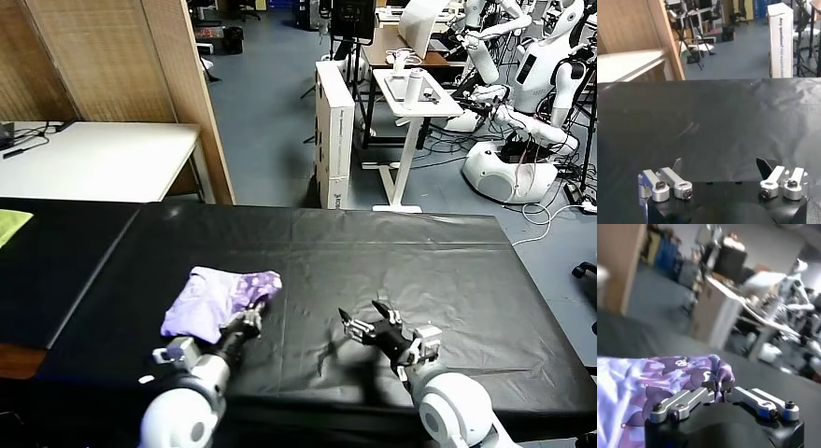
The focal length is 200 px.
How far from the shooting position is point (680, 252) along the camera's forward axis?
638.0 cm

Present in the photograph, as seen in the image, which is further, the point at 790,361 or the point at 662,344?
the point at 790,361

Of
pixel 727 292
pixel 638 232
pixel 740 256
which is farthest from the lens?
pixel 740 256

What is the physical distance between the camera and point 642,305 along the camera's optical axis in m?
3.174

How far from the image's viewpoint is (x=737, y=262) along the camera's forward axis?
2.131m

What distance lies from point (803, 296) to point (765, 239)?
4369mm

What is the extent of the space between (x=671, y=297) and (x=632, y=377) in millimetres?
4056

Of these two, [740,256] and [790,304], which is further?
[790,304]

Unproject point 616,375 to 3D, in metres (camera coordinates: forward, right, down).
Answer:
(0.317, -0.148, 0.063)

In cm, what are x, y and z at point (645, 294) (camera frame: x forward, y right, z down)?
(375.3, -119.4, -78.1)

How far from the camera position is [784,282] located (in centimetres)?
286.7

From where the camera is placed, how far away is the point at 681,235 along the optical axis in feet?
20.253

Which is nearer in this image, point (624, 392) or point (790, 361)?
point (624, 392)

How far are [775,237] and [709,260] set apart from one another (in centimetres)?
409.1

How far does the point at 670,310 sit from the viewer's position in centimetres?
352.0

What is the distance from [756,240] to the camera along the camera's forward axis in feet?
20.703

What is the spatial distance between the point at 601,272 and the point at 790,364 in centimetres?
321.3

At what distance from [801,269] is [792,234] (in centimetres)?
408.1

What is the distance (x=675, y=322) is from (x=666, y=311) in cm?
40.3

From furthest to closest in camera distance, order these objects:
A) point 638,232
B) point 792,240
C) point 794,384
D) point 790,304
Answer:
point 792,240 → point 790,304 → point 638,232 → point 794,384

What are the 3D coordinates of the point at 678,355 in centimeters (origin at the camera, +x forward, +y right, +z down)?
(50.1, -7.7, 4.8)

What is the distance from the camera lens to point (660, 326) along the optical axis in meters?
2.748

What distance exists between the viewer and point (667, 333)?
58.5cm
